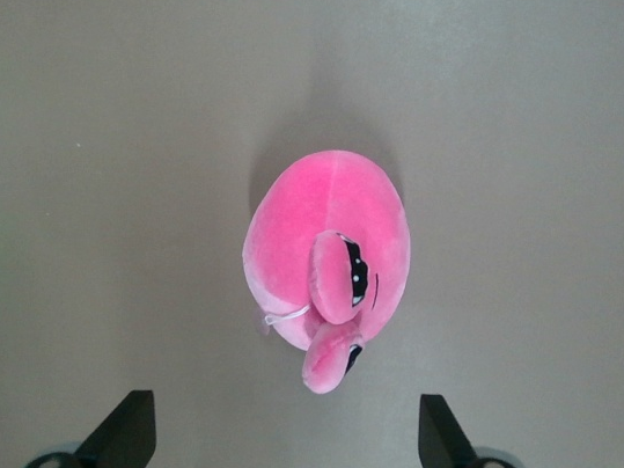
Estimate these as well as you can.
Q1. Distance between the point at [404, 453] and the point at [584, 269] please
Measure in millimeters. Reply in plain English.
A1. That's roughly 298 millimeters.

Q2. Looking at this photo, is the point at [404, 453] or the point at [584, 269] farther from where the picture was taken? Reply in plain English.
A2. The point at [404, 453], it's more distant.

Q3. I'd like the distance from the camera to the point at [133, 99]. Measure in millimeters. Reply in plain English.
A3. I'd estimate 468 millimeters.

